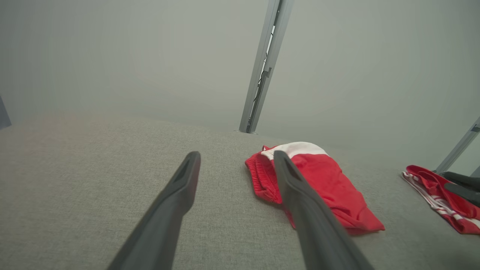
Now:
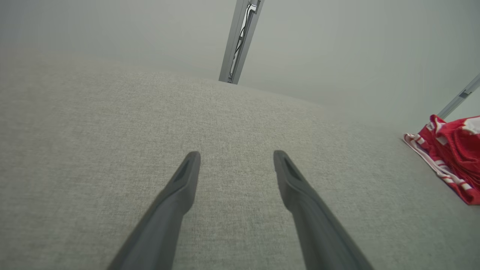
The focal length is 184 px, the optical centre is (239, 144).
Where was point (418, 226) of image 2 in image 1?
[399, 247]
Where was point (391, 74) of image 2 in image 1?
[396, 115]
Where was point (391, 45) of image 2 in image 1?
[390, 91]
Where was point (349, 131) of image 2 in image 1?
[348, 171]
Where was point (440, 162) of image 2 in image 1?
[436, 197]
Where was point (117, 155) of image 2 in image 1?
hidden
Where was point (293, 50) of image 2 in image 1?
[302, 102]
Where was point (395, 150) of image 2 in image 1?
[390, 187]
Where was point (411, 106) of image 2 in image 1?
[423, 143]
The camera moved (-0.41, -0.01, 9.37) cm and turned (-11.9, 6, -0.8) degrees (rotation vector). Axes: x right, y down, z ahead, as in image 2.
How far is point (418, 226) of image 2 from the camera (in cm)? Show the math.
In image 1: (399, 247)
Lens distortion: too large to triangulate
Estimated depth ≈ 18.3 cm
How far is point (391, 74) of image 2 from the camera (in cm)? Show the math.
In image 1: (396, 115)
Lens distortion: too large to triangulate
Estimated depth ≈ 69.8 cm
